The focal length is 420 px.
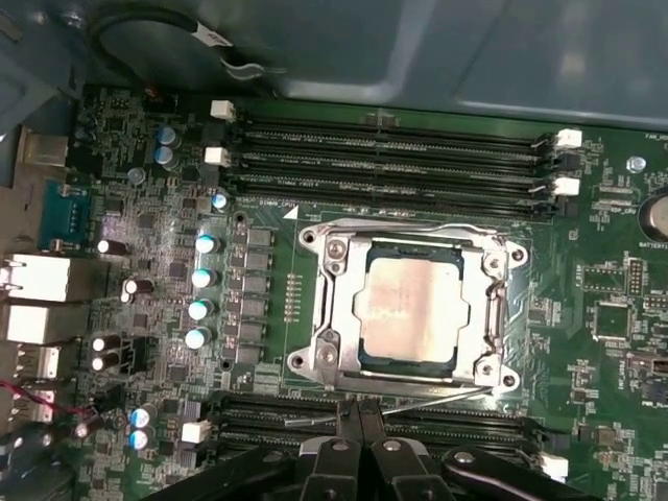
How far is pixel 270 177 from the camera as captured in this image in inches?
7.41

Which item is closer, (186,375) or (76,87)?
(76,87)

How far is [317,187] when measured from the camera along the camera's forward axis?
187 millimetres

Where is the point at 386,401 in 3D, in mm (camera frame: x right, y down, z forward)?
(24, 64, 182)

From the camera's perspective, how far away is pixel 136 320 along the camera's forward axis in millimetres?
185

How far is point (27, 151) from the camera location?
16.4 cm

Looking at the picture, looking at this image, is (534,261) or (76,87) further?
(534,261)

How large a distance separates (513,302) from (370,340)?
2.65 inches

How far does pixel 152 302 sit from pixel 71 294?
3.3 cm

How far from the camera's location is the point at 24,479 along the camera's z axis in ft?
0.553

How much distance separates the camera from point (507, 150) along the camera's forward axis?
0.186 meters

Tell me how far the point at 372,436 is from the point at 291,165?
4.60 inches

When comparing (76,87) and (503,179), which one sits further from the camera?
(503,179)

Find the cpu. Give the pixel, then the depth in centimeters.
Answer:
(412,310), 17.7 centimeters

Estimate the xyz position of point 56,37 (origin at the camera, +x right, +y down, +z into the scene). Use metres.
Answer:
(-0.093, -0.073, 0.138)

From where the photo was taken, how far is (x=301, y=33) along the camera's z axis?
0.479 feet

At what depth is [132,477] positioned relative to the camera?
182mm

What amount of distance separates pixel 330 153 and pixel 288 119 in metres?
0.025
